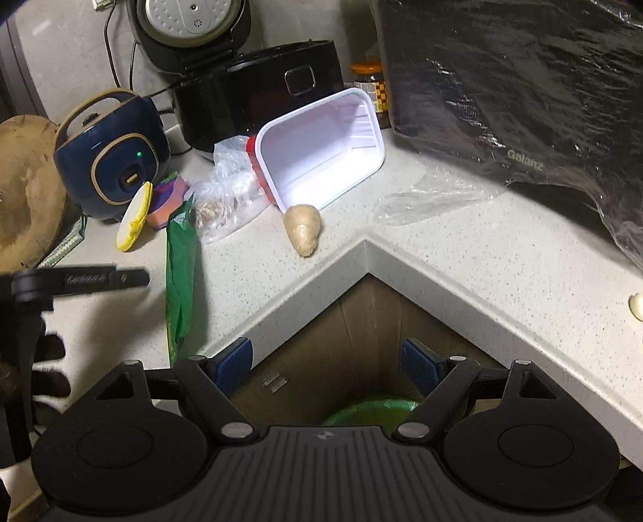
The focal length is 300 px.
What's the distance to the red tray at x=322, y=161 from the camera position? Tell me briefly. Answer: Maybe 38.9 cm.
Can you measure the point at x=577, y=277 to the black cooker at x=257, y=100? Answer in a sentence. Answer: They're about 43.7 cm apart.
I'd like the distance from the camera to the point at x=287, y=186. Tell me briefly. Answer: Maybe 37.2 cm.
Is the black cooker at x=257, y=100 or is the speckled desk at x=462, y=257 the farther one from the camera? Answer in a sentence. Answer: It's the black cooker.
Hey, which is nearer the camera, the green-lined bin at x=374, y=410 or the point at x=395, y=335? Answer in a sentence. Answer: The point at x=395, y=335 is in front.
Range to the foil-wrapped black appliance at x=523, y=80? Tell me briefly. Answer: Roughly 19.5 cm from the viewpoint.
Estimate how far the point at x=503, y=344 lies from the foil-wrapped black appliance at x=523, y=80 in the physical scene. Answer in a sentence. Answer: My estimate is 24.6 cm.
